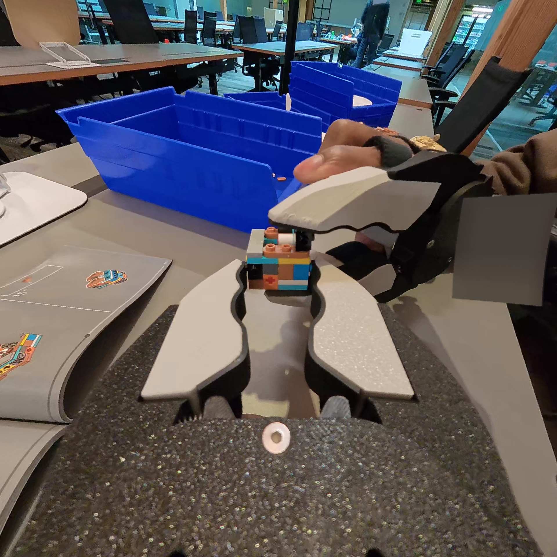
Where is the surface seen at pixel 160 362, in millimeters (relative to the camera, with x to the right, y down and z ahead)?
(-35, 25, 70)

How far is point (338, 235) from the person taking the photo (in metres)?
0.336

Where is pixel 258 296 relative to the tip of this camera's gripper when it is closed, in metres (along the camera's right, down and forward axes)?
(-0.021, 0.028, 0.108)

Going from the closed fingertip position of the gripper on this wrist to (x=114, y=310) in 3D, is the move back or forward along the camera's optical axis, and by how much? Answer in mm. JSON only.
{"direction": "forward", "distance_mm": 50}

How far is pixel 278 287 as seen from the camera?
125 mm

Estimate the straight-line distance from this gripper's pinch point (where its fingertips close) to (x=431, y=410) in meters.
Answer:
0.103

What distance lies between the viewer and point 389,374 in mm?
67

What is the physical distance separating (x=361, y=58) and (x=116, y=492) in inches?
199.10

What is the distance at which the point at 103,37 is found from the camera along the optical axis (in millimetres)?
3524

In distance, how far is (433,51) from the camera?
3895mm

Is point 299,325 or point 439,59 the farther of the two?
point 439,59

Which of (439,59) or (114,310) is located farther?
(439,59)

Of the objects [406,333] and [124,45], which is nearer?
[406,333]

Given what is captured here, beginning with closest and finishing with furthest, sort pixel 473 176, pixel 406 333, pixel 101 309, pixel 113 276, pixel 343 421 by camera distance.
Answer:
pixel 343 421
pixel 406 333
pixel 473 176
pixel 101 309
pixel 113 276

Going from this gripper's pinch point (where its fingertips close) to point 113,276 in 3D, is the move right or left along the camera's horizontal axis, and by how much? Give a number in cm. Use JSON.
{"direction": "left", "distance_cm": 16.9}

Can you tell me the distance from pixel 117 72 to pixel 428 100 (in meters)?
1.988

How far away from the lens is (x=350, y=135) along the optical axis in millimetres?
142

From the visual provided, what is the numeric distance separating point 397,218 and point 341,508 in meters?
0.123

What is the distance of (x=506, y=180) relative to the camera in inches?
10.35

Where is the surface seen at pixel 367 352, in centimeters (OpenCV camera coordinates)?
(2.8, 2.3, 7.3)

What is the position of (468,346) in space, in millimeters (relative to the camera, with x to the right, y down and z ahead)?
(189, 67, 232)

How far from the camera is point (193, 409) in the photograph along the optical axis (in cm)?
6.4

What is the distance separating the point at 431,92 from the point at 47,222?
2.680m

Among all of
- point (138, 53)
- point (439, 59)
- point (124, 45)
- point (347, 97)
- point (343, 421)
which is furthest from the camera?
point (439, 59)

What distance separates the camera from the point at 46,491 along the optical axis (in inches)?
1.79

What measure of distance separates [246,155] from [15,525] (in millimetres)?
492

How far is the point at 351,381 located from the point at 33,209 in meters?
0.436
